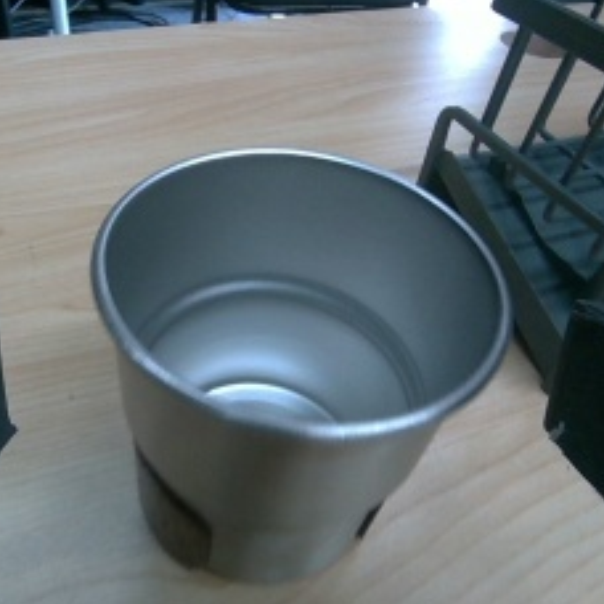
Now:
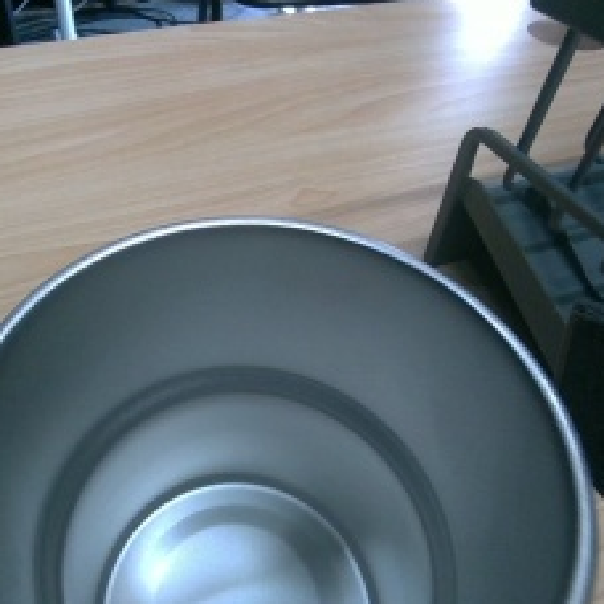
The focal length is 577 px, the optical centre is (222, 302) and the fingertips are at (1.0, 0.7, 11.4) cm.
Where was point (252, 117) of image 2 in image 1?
[257, 104]
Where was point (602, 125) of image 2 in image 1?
[547, 104]
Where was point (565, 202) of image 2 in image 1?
[518, 164]
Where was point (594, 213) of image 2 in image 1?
[541, 172]
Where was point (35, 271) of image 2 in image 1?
[77, 222]
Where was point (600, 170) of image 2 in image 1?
[549, 146]
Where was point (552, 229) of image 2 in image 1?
[508, 188]
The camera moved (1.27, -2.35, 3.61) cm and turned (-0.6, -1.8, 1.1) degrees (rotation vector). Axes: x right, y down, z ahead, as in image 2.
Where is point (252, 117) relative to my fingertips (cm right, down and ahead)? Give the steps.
In image 1: (257, 104)
Lens distortion: small
Without the rotation = (257, 104) rotated by (0.6, 1.8, -1.1) degrees = (272, 96)
Disparity in y = 96 - 117 = -21 px
Pixels from centre = 96 - 302 = -206 px
Depth = (focal length · move down - pixels from centre · move ahead) / disparity = (577 · (-2.35) - (-206) · 3.61) / (-21) = (-1355.95 - (-743.66)) / (-21) = -612.29 / (-21) = 29.2 cm
Right of the camera = (x - centre x) · depth / focal length = (252 - 222) · 29.2 / 577 = 1.5 cm
Down from the camera = (y - centre y) · depth / focal length = (117 - 302) · 29.2 / 577 = -9.4 cm
Offset = (right, down, depth) - fingertips = (1.5, -9.4, 29.2) - (1.0, 0.7, 11.4) = (0.5, -10.1, 17.8) cm
Would closing now pinch that exact spot? no
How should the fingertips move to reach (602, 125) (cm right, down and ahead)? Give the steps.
In image 1: (547, 104)
Lens distortion: small
Without the rotation = (547, 104) rotated by (0.6, 1.8, -1.1) degrees = (569, 87)
Disparity in y = 87 - 125 = -38 px
Pixels from centre = 87 - 302 = -215 px
Depth = (focal length · move down - pixels from centre · move ahead) / disparity = (577 · (-2.35) - (-215) · 3.61) / (-38) = (-1355.95 - (-776.15)) / (-38) = -579.8 / (-38) = 15.3 cm
Right of the camera ≈ 10.2 cm
Down from the camera ≈ -4.8 cm
Offset = (right, down, depth) - fingertips = (10.2, -4.8, 15.3) - (1.0, 0.7, 11.4) = (9.2, -5.5, 3.9) cm
Would closing now pinch that exact spot? no
